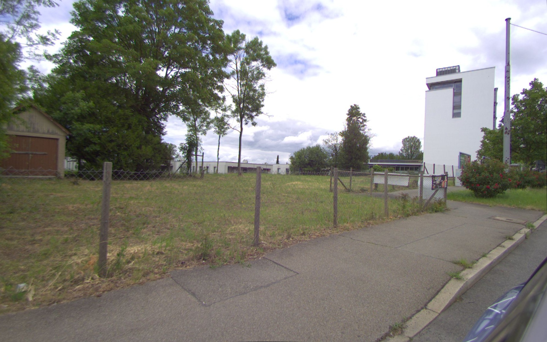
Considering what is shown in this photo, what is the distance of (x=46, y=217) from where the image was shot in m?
5.87

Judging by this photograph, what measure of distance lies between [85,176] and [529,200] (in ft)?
74.3

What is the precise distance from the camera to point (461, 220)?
7.79m

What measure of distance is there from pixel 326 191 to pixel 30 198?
35.0 feet

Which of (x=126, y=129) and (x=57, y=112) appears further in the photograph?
(x=126, y=129)

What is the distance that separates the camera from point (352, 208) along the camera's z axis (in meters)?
8.38

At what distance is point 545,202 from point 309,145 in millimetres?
40554

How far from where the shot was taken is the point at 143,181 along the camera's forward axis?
54.5ft

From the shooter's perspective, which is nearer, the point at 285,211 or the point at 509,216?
the point at 285,211

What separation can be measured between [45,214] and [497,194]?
18.0 meters

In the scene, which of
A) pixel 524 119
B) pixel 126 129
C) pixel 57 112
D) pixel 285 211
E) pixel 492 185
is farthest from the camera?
pixel 524 119

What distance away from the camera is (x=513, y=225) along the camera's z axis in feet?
23.8

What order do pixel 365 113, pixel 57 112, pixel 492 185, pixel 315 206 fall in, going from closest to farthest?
pixel 315 206
pixel 492 185
pixel 57 112
pixel 365 113

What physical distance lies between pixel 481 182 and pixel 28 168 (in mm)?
22651

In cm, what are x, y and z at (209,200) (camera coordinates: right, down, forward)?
(-206, 109, 973)

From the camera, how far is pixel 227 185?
1586 cm

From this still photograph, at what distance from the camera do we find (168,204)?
824cm

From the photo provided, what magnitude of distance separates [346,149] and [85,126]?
4734 cm

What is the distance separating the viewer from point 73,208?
7109 mm

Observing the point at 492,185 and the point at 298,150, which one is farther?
the point at 298,150

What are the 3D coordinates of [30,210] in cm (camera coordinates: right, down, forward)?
(-549, 94, 648)

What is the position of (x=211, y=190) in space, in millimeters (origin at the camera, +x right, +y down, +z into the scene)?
(-2713, 1015, 13144)

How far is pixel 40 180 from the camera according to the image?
1335 centimetres
